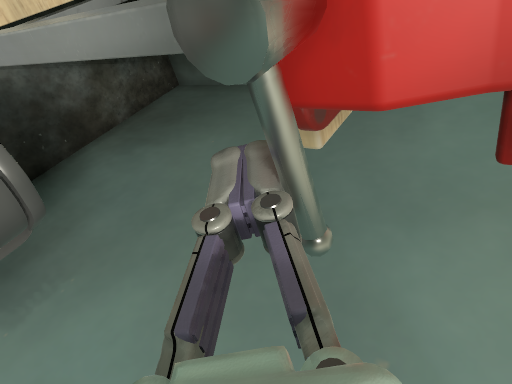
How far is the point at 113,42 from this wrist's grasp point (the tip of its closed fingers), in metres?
0.32

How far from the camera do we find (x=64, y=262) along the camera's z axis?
25.01 inches

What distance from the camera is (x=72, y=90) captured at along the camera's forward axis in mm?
991

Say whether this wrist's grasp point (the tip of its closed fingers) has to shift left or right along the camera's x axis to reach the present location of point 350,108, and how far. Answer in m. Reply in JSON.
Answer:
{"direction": "right", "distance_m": 0.031}

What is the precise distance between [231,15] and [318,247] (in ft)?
0.25

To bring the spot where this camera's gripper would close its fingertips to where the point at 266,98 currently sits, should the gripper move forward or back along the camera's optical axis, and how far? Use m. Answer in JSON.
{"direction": "back", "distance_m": 0.034}

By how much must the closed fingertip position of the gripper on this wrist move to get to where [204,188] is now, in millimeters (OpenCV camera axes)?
(-96, -4, 580)

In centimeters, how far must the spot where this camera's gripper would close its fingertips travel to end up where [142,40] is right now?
28.4

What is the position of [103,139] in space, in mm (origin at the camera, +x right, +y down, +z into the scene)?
(-431, -148, 1048)

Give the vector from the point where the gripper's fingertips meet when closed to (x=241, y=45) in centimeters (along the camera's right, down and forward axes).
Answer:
(0.0, -2.9, -4.9)

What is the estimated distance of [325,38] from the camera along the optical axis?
10.2 centimetres

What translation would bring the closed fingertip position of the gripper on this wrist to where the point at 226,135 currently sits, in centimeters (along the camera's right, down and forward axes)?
(-6.6, -13.0, 73.9)

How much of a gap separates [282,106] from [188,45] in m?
0.03

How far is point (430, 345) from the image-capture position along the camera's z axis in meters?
0.37

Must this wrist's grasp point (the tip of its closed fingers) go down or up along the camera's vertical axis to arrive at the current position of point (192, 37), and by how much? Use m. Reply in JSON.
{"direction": "up", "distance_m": 0.034}

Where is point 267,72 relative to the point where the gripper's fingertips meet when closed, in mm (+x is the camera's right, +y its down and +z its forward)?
(6, -27, -37)

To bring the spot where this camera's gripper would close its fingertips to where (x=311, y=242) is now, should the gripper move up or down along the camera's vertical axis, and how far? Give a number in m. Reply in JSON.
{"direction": "down", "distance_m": 0.019}

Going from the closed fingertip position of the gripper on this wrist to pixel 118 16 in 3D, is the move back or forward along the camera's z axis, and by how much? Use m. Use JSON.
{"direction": "forward", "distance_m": 0.221}

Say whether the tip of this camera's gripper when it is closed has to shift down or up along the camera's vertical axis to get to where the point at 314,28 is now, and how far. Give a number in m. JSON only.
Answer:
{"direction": "up", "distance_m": 0.039}
